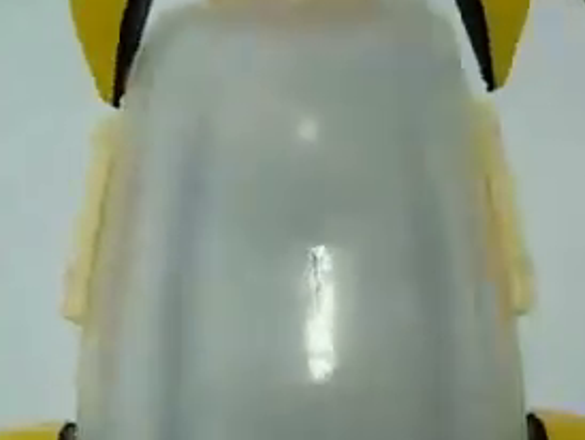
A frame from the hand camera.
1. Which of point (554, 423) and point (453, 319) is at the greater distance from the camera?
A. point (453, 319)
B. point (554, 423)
A. point (453, 319)
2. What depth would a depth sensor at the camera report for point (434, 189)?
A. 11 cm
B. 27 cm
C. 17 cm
C. 17 cm
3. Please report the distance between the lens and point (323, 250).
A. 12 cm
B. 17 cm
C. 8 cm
B. 17 cm
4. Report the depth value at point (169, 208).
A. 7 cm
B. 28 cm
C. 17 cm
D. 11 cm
C. 17 cm
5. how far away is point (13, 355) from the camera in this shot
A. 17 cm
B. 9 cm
A. 17 cm
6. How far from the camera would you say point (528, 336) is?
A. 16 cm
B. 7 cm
A. 16 cm
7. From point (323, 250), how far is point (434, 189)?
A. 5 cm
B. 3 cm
A. 5 cm
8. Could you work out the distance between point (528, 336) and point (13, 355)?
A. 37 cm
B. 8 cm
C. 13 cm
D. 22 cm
D. 22 cm
